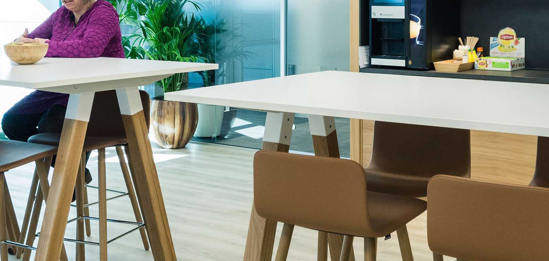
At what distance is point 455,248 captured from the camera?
7.19 ft

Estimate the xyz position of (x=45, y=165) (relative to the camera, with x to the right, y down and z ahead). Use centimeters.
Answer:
(-93, 14, 371)

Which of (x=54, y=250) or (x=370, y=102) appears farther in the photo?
(x=54, y=250)

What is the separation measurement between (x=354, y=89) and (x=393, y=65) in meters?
2.96

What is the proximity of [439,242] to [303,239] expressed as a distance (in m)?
2.73

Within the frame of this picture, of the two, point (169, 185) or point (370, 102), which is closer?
point (370, 102)

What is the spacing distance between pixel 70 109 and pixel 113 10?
107 cm

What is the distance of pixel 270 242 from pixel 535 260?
2.76 feet

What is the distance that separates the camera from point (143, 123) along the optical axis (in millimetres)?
3759

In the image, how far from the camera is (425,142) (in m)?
3.13

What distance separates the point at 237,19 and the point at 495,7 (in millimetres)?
2756

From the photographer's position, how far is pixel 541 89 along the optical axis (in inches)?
116

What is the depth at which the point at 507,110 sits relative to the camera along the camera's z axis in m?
2.38

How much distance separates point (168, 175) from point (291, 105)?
4.34 meters

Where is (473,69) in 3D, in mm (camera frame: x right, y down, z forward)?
(1290, -393, 5812)

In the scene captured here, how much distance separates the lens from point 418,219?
5.49 metres

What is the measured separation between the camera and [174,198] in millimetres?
5960

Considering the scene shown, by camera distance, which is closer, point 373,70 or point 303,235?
point 303,235

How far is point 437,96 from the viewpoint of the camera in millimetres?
2751

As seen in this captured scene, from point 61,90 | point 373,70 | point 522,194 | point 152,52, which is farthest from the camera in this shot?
point 152,52

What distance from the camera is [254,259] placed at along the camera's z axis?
2660 millimetres

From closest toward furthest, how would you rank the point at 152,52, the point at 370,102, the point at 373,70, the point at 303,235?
1. the point at 370,102
2. the point at 303,235
3. the point at 373,70
4. the point at 152,52

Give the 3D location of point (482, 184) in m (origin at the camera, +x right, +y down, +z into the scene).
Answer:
(0.49, 0.13, 2.10)
